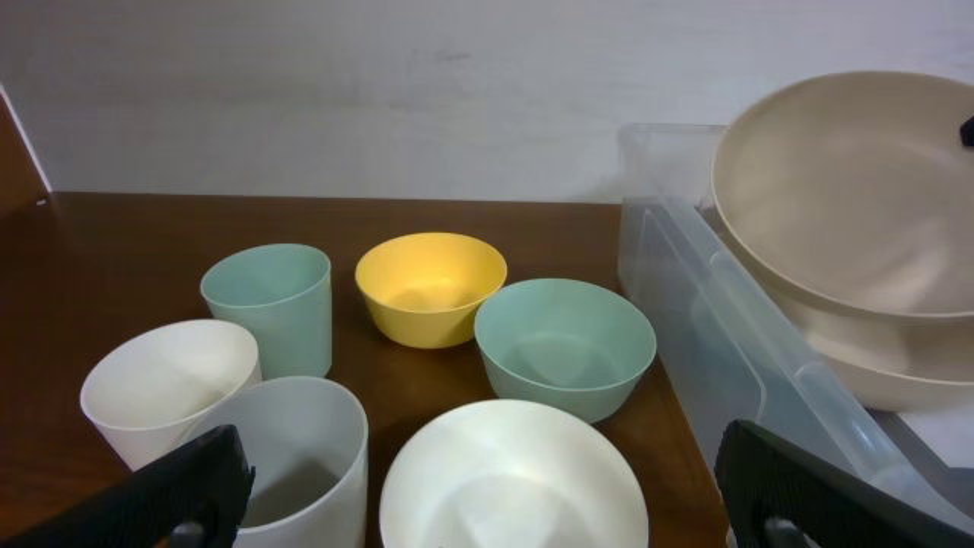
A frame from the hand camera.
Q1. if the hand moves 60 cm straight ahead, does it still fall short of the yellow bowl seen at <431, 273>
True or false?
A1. False.

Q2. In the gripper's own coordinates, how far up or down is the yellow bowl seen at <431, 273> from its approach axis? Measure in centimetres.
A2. Shift 12.3 cm down.

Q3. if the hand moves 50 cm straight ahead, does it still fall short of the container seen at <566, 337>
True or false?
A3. False.

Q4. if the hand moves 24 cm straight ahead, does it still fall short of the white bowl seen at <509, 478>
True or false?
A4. False.

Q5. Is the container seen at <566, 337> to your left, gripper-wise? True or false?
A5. False.

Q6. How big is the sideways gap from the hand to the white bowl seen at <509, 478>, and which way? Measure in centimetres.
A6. About 1.2 cm to the right, I think.

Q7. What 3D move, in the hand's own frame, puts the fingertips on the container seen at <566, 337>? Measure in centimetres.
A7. Move 6.1 cm to the right, 14.3 cm down and 25.7 cm forward.

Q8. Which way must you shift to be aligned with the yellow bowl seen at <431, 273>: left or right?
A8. Going by the photo, left.

